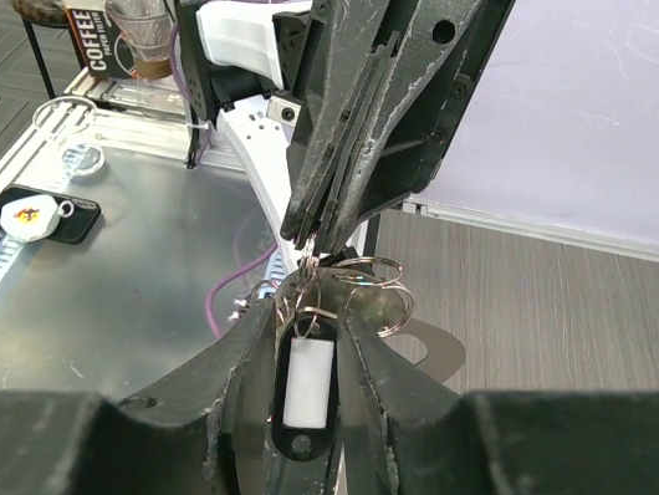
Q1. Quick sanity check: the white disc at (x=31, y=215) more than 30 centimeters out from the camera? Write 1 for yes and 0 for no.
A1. 1

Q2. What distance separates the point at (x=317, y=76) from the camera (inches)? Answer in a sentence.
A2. In camera coordinates, the point at (x=317, y=76) has a depth of 7.5 inches.

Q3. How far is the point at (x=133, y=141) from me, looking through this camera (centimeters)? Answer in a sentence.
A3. The z-distance from the camera to the point at (x=133, y=141) is 80.7 centimeters.

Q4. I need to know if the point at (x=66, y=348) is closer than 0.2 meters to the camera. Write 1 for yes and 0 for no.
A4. 0

